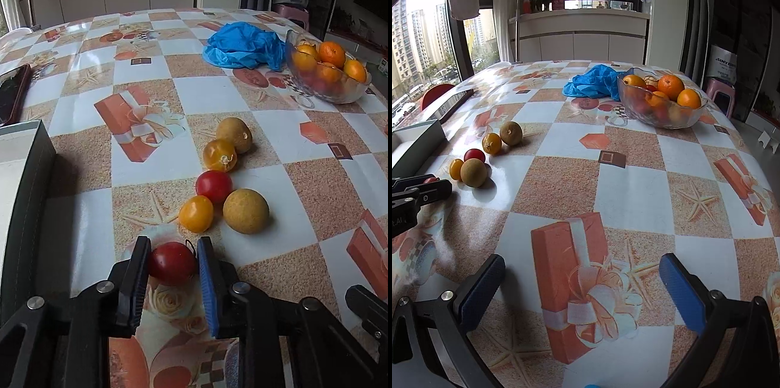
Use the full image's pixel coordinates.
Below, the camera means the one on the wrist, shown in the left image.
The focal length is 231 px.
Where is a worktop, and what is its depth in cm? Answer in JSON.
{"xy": [261, 123], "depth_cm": 19.3}
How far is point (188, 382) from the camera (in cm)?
8.7
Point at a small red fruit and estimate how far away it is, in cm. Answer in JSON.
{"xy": [172, 263], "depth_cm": 10.5}
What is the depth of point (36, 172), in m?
0.14
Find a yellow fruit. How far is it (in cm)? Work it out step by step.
Location: (196, 213)
Endpoints: (186, 230), (208, 199)
Span in the image = √((208 − 186)² + (230 − 199)²) = 38 px
Actual span ≈ 2.1 cm
Distance from the camera = focal length × actual span ÷ span in the image = 231 × 2.1 ÷ 38 = 12.8 cm
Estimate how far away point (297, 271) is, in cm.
11.9
